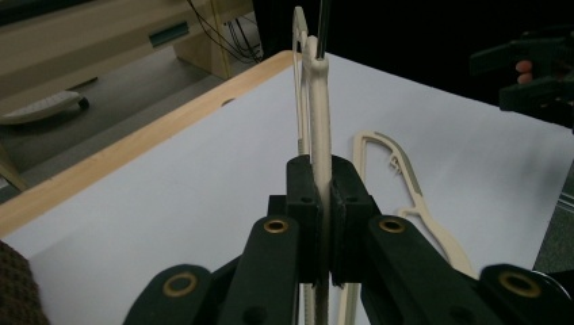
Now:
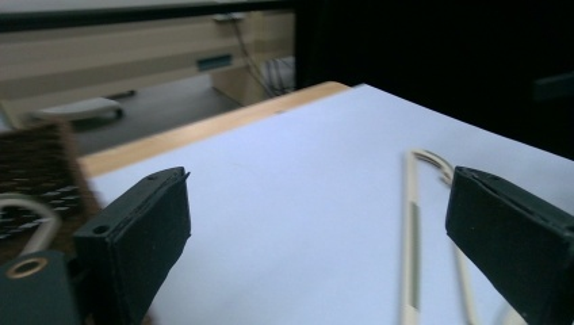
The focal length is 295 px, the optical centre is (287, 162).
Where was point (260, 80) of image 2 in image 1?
[224, 44]
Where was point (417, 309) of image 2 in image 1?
out of view
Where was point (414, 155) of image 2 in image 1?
[364, 138]
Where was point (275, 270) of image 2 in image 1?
hidden
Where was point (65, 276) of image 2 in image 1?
on the gripper
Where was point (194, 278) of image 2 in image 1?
out of view
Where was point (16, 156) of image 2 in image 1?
out of view
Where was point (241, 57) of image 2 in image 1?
[198, 23]
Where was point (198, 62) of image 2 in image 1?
[151, 38]
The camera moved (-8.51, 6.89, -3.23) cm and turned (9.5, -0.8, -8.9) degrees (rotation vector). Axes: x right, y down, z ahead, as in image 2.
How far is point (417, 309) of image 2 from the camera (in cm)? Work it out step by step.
Same point in image 1: out of view, so can't triangulate
Estimated depth: about 27.4 cm
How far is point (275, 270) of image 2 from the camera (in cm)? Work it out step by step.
Same point in image 1: hidden, so can't triangulate
Estimated depth: about 30.2 cm
